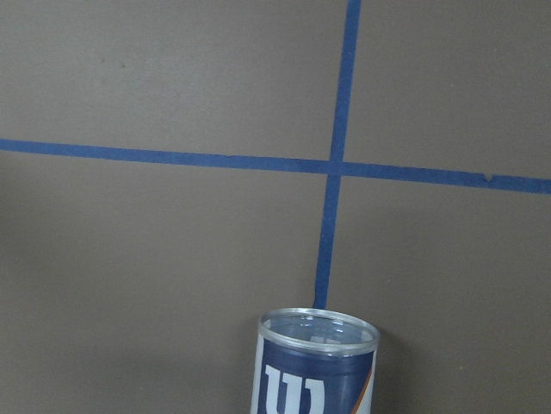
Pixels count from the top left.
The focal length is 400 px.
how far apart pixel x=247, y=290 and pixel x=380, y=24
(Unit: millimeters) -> 220 millimeters.
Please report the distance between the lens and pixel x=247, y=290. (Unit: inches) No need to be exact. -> 12 inches.
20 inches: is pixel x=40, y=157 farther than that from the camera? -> No.
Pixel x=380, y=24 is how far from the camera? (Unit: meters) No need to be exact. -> 0.29 meters.
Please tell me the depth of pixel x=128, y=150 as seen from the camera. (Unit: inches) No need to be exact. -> 13 inches.
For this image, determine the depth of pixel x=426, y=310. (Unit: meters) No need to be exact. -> 0.28 meters.
